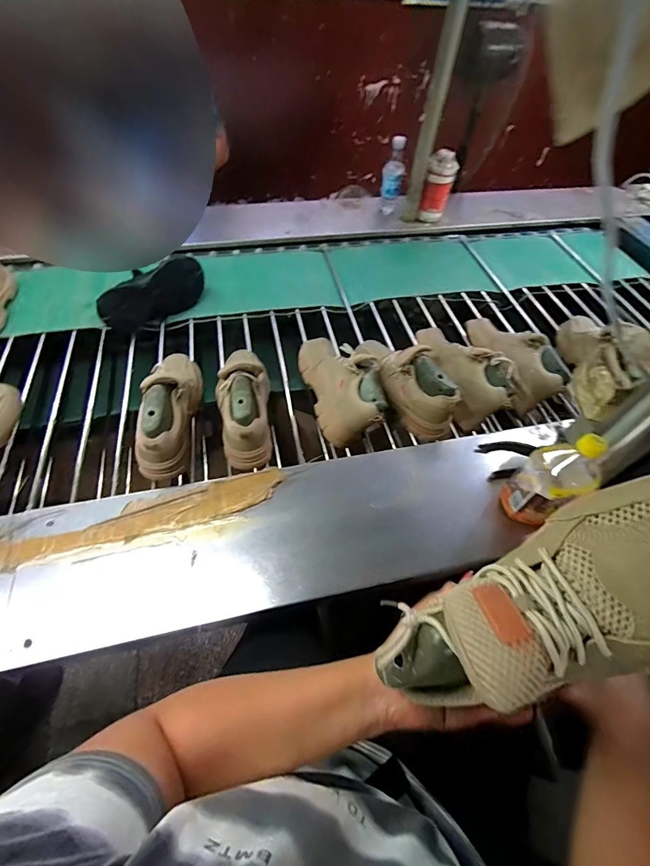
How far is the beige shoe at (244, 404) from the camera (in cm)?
78.1
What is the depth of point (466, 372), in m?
0.832
